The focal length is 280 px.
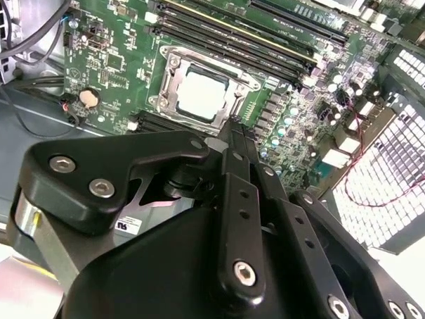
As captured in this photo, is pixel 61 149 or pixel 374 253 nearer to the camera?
pixel 61 149

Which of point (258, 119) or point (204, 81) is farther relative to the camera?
point (258, 119)

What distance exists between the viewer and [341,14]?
0.167 meters

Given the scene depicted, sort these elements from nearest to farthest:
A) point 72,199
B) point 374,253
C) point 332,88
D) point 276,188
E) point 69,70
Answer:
point 72,199 → point 276,188 → point 374,253 → point 332,88 → point 69,70

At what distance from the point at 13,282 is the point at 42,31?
0.298 m

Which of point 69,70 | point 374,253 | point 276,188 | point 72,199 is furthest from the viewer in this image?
point 69,70

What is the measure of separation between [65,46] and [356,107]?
0.290 metres

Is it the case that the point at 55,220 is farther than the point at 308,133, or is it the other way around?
the point at 308,133

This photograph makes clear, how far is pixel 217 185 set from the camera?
101 mm

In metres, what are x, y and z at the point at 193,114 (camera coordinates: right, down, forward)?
(-0.020, -0.047, 0.294)

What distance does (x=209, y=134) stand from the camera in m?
0.316

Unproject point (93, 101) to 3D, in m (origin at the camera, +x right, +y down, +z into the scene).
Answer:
(-0.129, -0.062, 0.300)

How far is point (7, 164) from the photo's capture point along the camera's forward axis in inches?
10.13

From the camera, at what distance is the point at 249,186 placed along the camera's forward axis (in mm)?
97

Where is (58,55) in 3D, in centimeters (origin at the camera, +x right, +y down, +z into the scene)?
(-16.5, -11.1, 29.5)

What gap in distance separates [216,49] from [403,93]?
0.548ft

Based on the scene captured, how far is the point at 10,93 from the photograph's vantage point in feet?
1.050

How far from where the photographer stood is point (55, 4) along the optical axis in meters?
0.261

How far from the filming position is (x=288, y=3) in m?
0.225

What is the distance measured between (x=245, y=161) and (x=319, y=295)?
65 mm

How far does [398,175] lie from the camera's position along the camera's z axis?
0.214 m

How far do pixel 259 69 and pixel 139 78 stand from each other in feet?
0.398
